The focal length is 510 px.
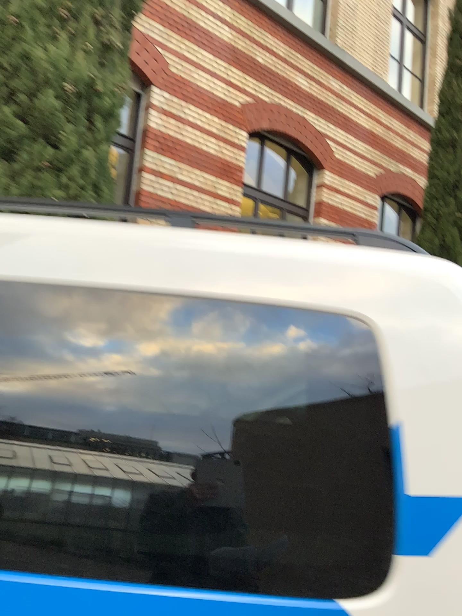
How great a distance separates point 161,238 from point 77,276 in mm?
197

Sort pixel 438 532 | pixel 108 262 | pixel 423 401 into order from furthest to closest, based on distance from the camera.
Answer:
1. pixel 108 262
2. pixel 423 401
3. pixel 438 532

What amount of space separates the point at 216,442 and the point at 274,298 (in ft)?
1.03

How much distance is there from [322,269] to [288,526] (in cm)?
51

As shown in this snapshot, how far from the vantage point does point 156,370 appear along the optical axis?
969mm

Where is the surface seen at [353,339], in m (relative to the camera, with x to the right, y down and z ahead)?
(0.25, 0.08, 1.04)

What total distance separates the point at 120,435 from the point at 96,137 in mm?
3131

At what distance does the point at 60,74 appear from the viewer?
3508 millimetres

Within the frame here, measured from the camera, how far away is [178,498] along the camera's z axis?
92 centimetres

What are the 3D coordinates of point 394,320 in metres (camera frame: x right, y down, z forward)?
(0.33, 0.04, 1.03)

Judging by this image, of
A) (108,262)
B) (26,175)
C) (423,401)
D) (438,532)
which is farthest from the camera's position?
(26,175)

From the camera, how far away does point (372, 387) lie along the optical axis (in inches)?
38.3

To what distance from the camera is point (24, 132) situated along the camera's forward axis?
3.44 meters

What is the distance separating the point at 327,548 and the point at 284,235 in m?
0.66

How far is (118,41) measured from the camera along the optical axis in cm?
377

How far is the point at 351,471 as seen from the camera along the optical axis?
0.94 metres

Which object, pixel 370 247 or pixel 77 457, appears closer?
pixel 77 457

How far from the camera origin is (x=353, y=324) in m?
1.06

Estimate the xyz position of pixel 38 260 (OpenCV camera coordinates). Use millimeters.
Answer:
(-410, -89, 1094)

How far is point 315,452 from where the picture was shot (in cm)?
97

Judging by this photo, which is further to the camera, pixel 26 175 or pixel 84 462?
pixel 26 175

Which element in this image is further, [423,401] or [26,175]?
[26,175]

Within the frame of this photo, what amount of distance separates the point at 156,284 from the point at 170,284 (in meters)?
0.03
